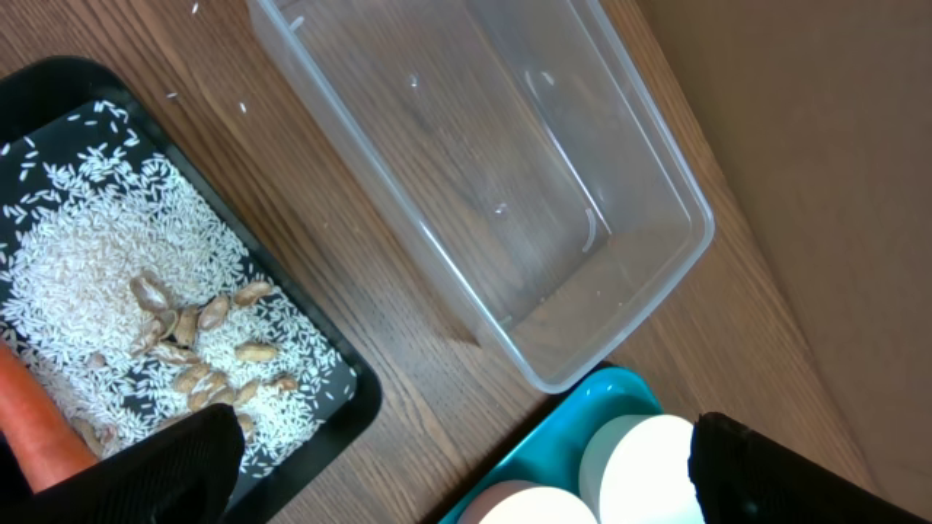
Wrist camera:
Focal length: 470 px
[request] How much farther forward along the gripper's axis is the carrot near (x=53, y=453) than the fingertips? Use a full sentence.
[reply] Measured along the approach axis, the fingertips are short of the carrot near (x=53, y=453) by 0.109 meters.
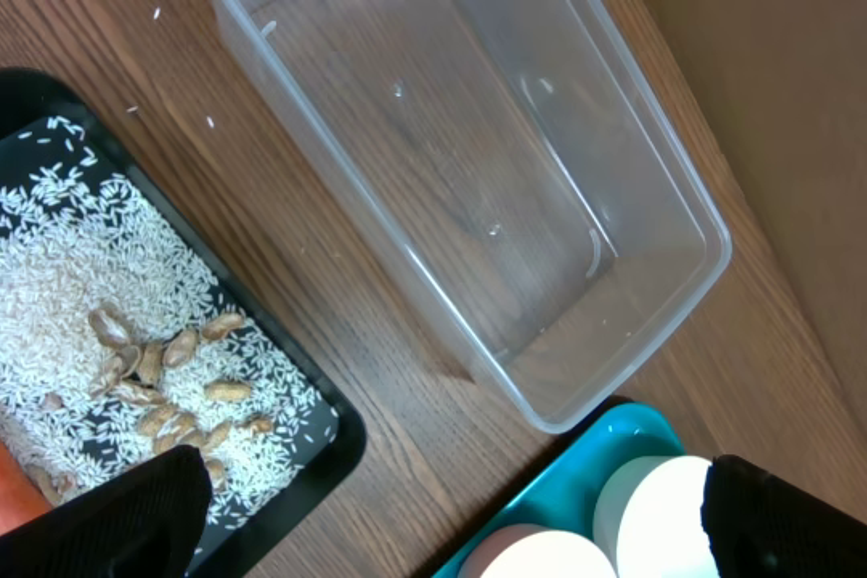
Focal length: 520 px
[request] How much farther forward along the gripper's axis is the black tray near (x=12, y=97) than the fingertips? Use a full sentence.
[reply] Measured along the approach axis, the fingertips are short of the black tray near (x=12, y=97) by 0.204 meters.
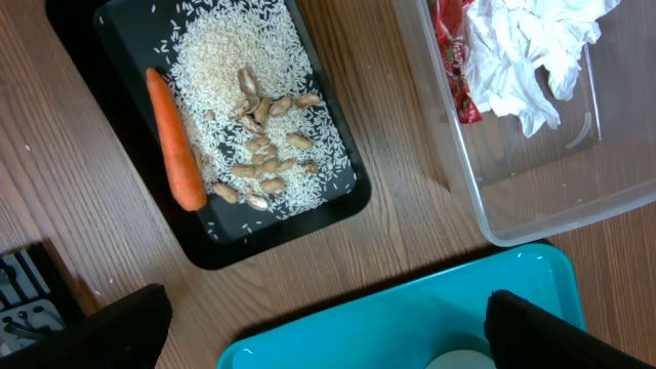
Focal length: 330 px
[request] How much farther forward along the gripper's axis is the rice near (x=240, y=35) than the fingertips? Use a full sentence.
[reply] Measured along the approach axis, the fingertips are short of the rice near (x=240, y=35) by 0.255 meters.
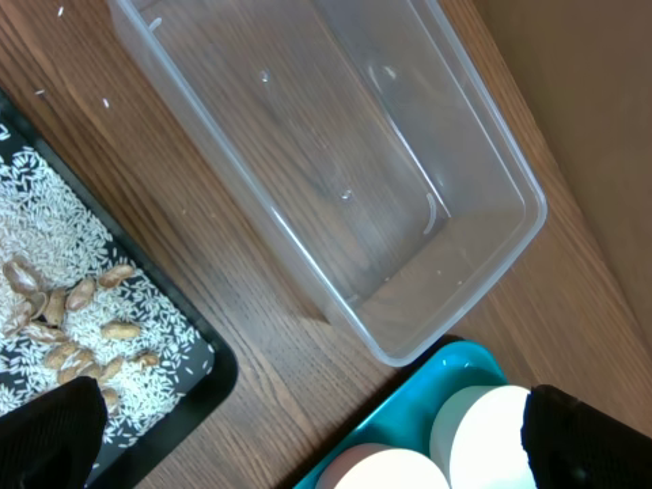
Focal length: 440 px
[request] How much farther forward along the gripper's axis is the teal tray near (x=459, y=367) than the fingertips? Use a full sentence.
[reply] Measured along the approach axis, the fingertips are short of the teal tray near (x=459, y=367) by 0.258 meters.
